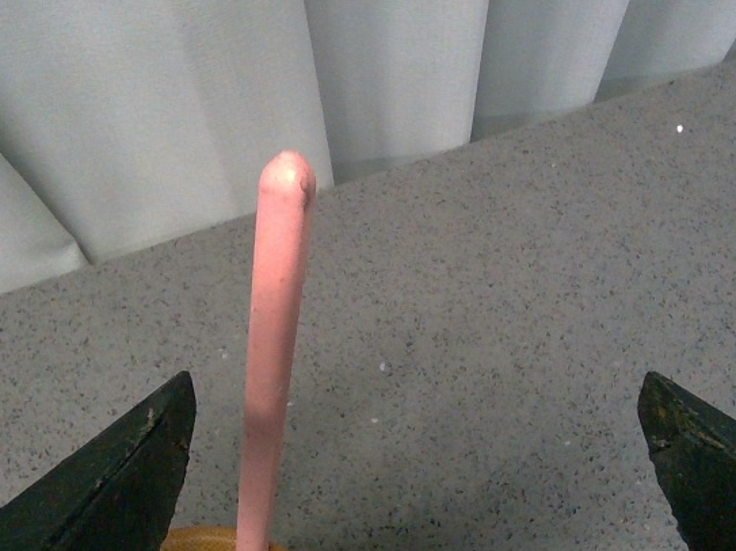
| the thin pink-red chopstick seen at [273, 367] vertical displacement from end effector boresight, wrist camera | 9 mm up. |
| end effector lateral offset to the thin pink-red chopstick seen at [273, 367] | 23 mm to the left. |
